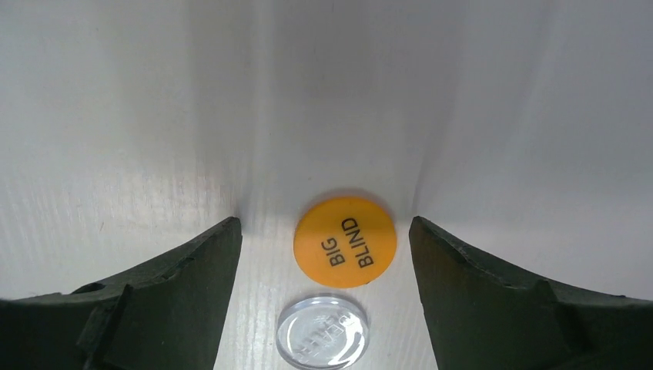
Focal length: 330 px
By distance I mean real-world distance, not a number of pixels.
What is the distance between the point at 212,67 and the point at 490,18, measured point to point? about 0.106 metres
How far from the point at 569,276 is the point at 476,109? about 0.110 metres
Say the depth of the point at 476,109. about 0.137 metres
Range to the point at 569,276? about 0.174 metres
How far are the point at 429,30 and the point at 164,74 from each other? about 0.102 metres
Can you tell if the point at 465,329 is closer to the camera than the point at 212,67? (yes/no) yes
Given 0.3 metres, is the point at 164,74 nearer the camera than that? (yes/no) yes
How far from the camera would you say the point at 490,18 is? about 0.123 metres
